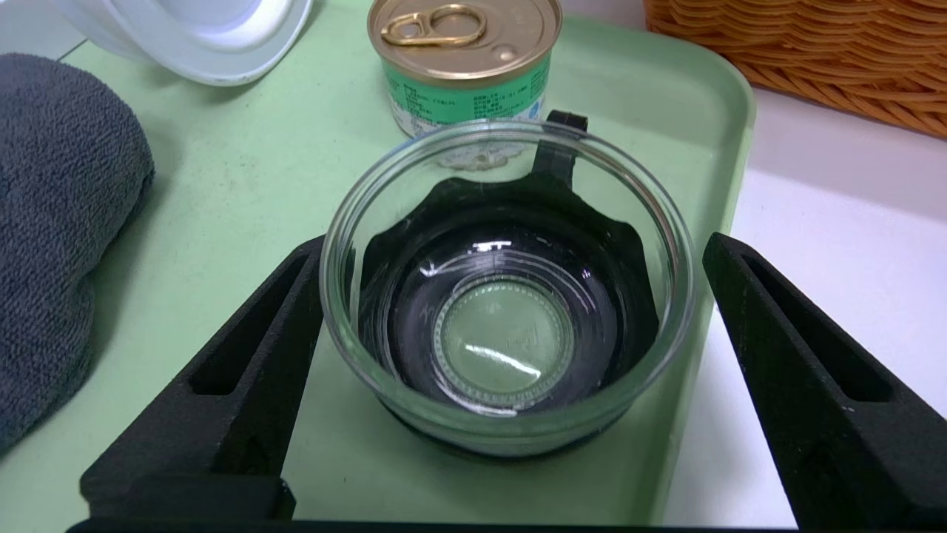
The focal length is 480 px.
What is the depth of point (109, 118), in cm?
14.5
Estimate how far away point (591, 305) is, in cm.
13.3
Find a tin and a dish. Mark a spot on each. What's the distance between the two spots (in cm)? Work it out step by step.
Tin: at (465, 62), depth ≈ 15.4 cm
Dish: at (507, 296), depth ≈ 14.0 cm
Gap across the image ≈ 7.5 cm
Depth gap = 15.4 − 14.0 = 1.4 cm
Total distance = √(gap across the image² + depth gap²) = √(7.5² + 1.4²) = 7.6 cm
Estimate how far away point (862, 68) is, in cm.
17.5
